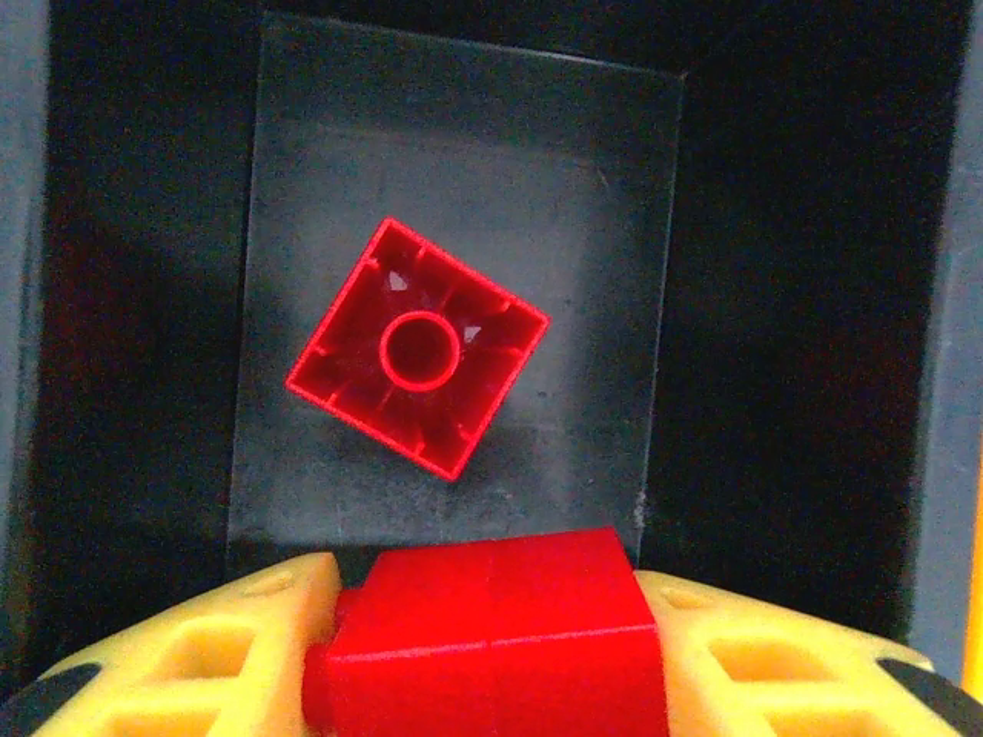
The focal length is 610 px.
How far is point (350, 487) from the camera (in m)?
0.138
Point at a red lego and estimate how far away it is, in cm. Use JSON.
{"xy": [489, 630], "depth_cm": 6.7}
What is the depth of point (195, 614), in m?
0.072
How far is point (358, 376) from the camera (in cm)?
11.1
